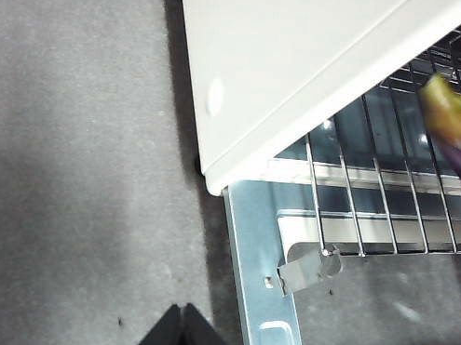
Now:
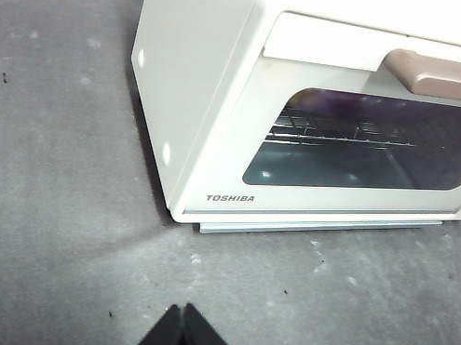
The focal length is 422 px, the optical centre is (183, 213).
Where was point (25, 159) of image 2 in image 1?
[9, 73]
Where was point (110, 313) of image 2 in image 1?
[120, 321]
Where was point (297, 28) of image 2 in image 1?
out of view
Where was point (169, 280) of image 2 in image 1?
[194, 274]
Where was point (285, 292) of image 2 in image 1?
[328, 293]
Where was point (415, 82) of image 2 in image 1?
out of view
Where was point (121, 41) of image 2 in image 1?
out of view
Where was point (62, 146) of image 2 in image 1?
[63, 56]
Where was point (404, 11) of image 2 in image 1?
out of view
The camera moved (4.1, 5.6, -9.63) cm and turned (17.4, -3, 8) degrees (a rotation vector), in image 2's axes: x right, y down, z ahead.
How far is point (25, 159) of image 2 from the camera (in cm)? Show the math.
In image 1: (9, 73)
Lens distortion: small
With the camera's turn undone = (9, 73) rotated by (-17.4, 3, -8) degrees = (33, 229)
Disparity in y = 229 − 159 = 70 px
Pixels from centre = 229 − 213 = 16 px
Depth = (focal length × move down − pixels from centre × move ahead) / disparity = (422 × 5.6 − 16 × (-9.63)) / 70 = (2363.2 − (-154.08)) / 70 = 2517.28 / 70 = 36.0 cm
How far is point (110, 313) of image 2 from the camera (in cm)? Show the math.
In image 1: (120, 321)
Lens distortion: small
With the camera's turn undone = (120, 321) rotated by (-17.4, 3, -8) degrees = (163, 480)
Disparity in y = 480 − 313 = 167 px
Pixels from centre = 480 − 213 = 267 px
Depth = (focal length × move down − pixels from centre × move ahead) / disparity = (422 × 5.6 − 267 × (-9.63)) / 167 = (2363.2 − (-2571.21)) / 167 = 4934.41 / 167 = 29.5 cm
